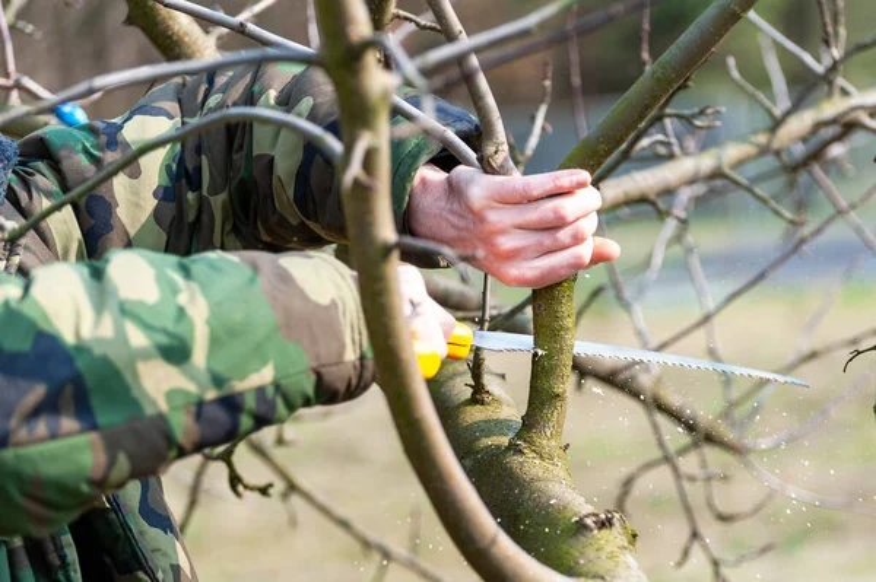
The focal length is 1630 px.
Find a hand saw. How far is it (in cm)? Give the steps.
Position in the image: (581, 347)
Edges: (415, 342), (806, 385)
Span in pixels = sqrt((806 - 415)^2 + (385 - 342)^2) = 393 px
True span: about 30.0 cm
Distance from the camera = focal length * true span / span in pixels = 1630 * 30.0 / 393 = 124.4 cm
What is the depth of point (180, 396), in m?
1.020
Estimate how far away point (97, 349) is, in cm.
101.0
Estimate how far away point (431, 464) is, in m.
0.931
